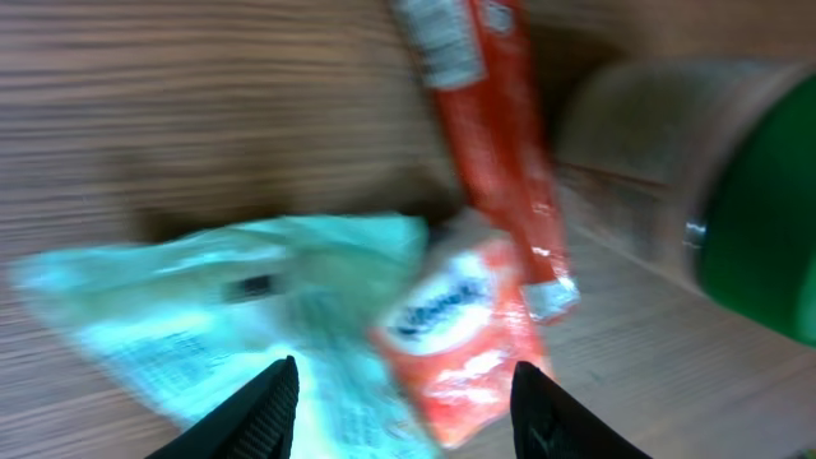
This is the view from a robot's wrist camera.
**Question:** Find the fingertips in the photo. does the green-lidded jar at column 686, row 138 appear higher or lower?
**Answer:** In the photo, the green-lidded jar at column 686, row 138 appears higher than the fingertips.

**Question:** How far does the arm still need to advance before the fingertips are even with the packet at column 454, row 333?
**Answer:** Around 32 millimetres to go.

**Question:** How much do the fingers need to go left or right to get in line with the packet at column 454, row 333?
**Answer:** 16 millimetres right to line up with the packet at column 454, row 333.

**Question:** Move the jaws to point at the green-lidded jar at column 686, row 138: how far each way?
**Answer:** 69 millimetres right and 50 millimetres up to line up with the green-lidded jar at column 686, row 138.

